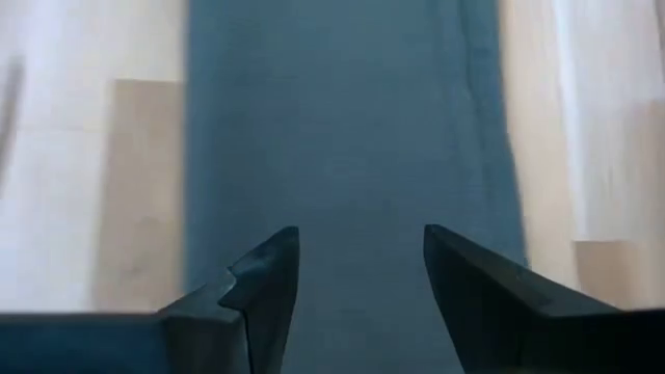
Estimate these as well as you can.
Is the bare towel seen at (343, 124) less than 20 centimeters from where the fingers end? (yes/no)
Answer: yes
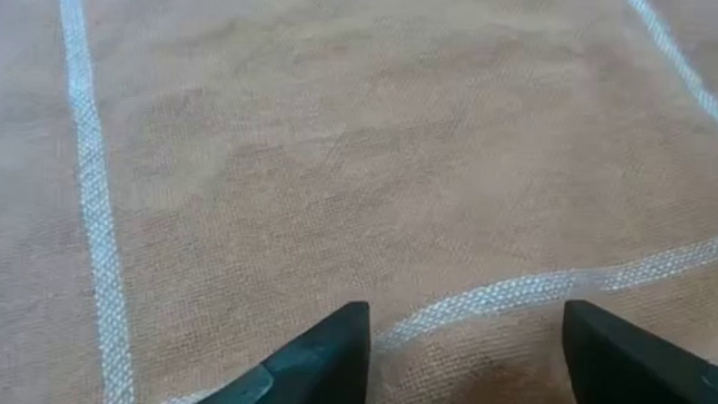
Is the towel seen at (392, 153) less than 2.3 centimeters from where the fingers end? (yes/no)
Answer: no
